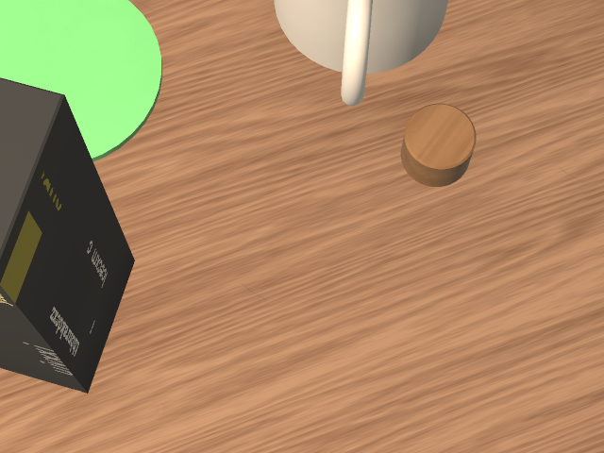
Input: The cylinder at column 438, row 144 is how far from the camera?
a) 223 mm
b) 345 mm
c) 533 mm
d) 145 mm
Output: c) 533 mm
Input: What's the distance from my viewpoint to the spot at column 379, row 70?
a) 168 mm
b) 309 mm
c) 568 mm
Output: c) 568 mm
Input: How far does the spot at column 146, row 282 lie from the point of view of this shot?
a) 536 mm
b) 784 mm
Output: a) 536 mm
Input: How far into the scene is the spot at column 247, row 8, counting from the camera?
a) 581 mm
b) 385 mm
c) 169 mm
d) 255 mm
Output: a) 581 mm
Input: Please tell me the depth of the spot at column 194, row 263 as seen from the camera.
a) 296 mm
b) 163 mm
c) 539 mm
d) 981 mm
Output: c) 539 mm
